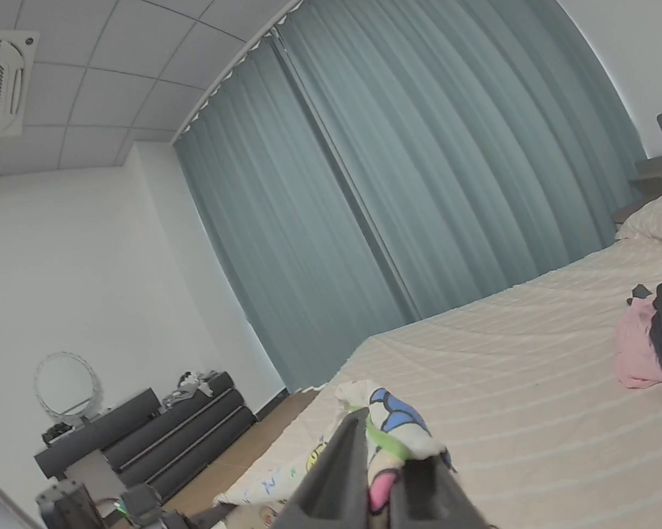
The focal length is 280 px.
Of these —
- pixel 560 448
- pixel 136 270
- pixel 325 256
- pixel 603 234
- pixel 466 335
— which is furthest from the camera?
pixel 136 270

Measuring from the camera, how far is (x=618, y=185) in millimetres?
1064

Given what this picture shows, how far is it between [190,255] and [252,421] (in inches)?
62.89

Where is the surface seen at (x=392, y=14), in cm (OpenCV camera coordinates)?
(34.9, -164.0, 142.4)

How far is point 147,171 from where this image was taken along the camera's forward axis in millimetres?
2440

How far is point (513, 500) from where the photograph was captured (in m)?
0.316

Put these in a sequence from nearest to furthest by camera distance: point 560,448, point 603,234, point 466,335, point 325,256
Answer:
point 560,448 < point 466,335 < point 603,234 < point 325,256

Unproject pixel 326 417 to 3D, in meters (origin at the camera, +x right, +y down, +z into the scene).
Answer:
(-0.027, 0.576, 0.986)

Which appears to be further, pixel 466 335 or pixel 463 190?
pixel 463 190

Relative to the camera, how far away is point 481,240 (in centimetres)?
148.8

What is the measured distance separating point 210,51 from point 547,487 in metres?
2.966

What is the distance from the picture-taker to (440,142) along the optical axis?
148.8 cm

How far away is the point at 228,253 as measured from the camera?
8.540 ft

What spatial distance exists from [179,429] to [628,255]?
9.431ft

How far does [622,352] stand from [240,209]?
255.6 centimetres

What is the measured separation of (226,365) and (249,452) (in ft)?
2.558

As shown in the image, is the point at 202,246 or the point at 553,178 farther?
the point at 202,246

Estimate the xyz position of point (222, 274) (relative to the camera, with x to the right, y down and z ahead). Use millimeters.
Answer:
(-1063, 93, 2678)

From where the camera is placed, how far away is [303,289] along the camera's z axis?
2226 millimetres

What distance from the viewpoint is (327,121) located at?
182.1 centimetres

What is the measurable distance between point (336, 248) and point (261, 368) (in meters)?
1.437

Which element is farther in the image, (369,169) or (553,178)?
(369,169)

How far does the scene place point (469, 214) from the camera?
149.6 cm
